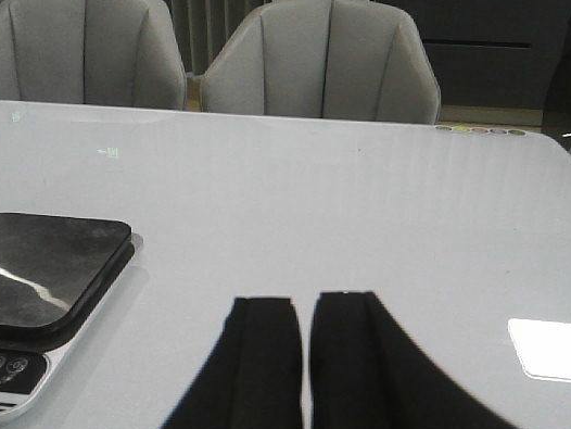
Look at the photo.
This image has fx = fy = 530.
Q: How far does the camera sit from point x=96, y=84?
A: 46.3 inches
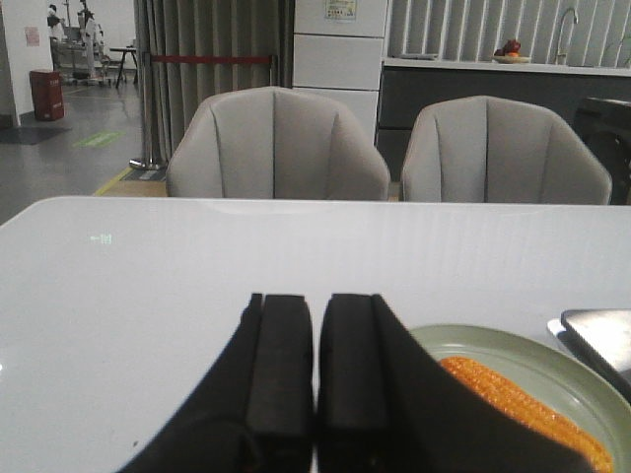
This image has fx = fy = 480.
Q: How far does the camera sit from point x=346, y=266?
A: 24.6 inches
